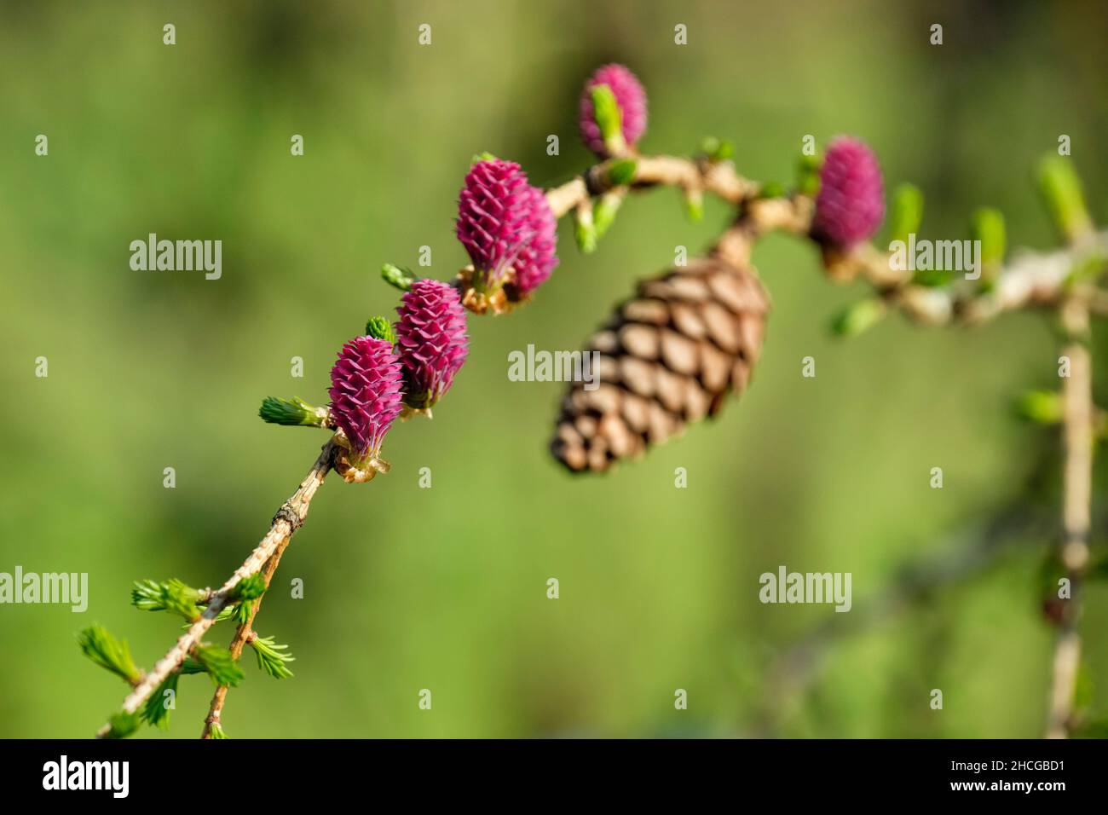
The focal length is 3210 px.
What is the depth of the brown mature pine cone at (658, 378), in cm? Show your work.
Edges: (555, 417), (768, 306)
Real span ≈ 3.1 cm
Span in pixels = √((768 − 555)² + (417 − 306)²) = 240 px
Distance = focal length × real span ÷ span in pixels = 3210 × 3.1 ÷ 240 = 41.5 cm
